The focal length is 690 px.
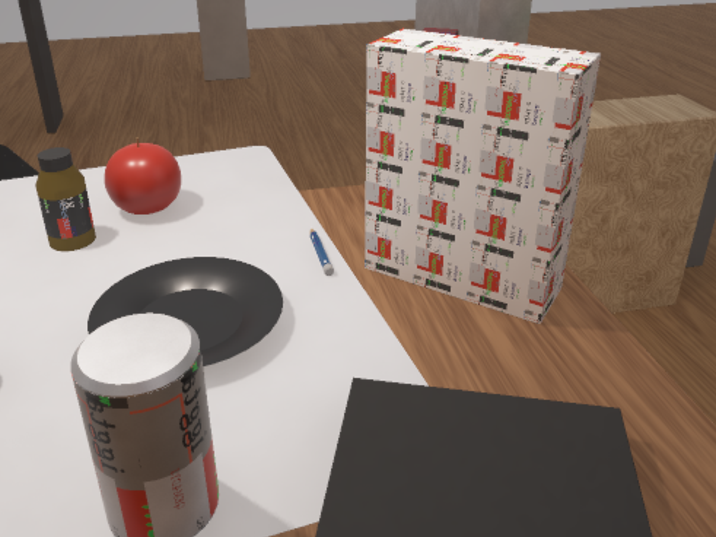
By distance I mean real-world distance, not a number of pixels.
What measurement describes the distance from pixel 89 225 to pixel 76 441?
0.277 metres

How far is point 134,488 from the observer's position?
371mm

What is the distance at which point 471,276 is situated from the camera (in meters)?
0.595

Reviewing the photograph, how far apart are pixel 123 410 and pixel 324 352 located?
227 millimetres

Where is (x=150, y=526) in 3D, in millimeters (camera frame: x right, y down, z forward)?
(-114, 140, 387)

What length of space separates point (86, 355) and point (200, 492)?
0.341ft

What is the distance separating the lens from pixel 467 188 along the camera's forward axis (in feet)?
1.825

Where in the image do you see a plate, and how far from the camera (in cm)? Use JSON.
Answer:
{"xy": [200, 299], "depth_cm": 60.2}

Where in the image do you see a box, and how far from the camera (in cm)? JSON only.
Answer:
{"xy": [474, 165], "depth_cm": 54.3}

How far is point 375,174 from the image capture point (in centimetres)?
59.6

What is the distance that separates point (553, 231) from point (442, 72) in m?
0.149

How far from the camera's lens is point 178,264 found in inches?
24.80

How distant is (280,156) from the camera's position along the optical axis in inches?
112.78

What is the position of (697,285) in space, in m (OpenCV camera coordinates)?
(0.996, 0.045, 2.067)

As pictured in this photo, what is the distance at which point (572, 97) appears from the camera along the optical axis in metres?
0.478

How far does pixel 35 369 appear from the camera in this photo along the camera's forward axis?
53.0 centimetres

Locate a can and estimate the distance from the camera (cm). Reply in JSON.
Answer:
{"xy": [148, 428], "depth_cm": 35.1}
